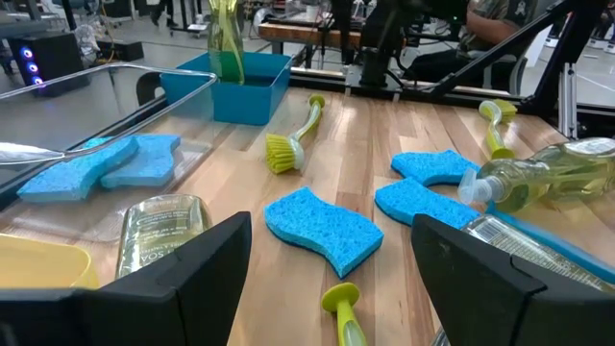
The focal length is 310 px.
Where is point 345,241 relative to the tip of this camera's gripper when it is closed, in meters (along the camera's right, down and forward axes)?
(0.022, 0.041, 0.173)

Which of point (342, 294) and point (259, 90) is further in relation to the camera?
point (259, 90)

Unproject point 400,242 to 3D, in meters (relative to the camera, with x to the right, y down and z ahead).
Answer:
(0.091, 0.067, 0.310)

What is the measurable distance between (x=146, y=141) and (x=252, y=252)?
0.533 ft

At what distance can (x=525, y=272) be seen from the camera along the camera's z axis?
66mm

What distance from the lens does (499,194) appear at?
0.337 meters

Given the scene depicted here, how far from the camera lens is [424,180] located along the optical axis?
0.388 meters

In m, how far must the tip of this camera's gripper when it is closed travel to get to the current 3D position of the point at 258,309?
0.159

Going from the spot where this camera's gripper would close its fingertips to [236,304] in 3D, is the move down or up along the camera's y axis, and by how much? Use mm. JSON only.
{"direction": "down", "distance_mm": 18}

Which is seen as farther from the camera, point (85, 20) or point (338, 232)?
point (85, 20)

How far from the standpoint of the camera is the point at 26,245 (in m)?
0.195

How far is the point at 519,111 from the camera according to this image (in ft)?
2.243

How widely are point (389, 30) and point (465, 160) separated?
0.326m

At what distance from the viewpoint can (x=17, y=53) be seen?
103.79 inches

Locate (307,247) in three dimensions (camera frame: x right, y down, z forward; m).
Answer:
(-0.001, 0.067, 0.291)

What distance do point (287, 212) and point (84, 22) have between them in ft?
14.911

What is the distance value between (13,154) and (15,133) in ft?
0.435

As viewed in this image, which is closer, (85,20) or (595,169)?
(595,169)

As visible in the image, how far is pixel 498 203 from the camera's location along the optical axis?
0.340 metres

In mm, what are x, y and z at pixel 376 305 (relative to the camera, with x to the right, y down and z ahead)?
(53, 104, 248)

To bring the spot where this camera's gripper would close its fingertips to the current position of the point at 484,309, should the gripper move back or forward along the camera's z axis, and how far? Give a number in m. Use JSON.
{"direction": "back", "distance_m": 0.039}

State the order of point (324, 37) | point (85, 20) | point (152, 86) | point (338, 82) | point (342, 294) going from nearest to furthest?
point (342, 294) < point (152, 86) < point (338, 82) < point (324, 37) < point (85, 20)

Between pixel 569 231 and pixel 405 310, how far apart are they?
245 millimetres

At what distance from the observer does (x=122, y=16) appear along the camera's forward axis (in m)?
4.807

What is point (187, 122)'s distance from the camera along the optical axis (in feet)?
1.198

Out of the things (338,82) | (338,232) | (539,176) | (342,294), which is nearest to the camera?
(342,294)

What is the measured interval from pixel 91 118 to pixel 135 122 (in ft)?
0.244
